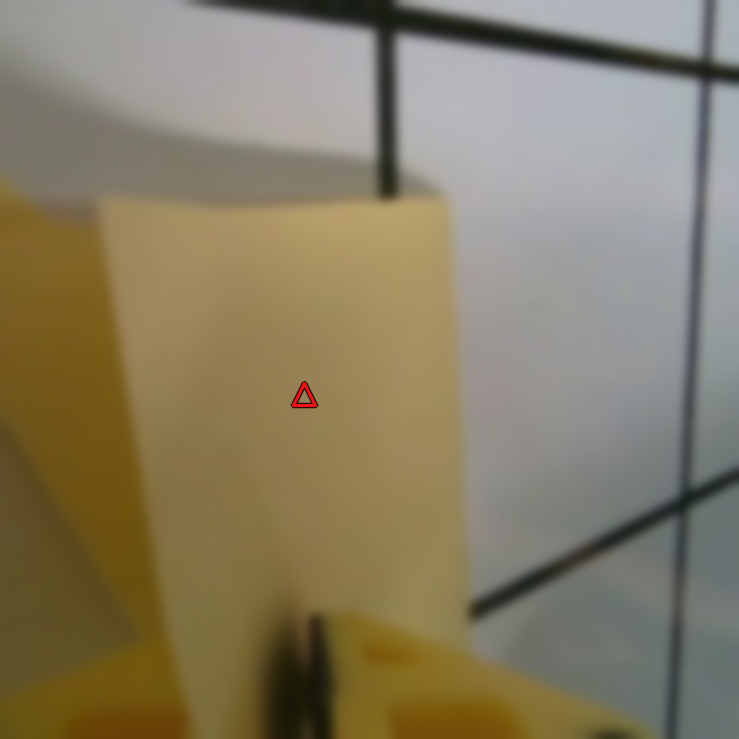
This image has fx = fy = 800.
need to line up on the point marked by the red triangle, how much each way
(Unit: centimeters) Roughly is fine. The alignment correction needed for the point marked by the red triangle in the gripper frame is 0 centimetres right and 2 centimetres up.
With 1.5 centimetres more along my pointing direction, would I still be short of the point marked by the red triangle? yes
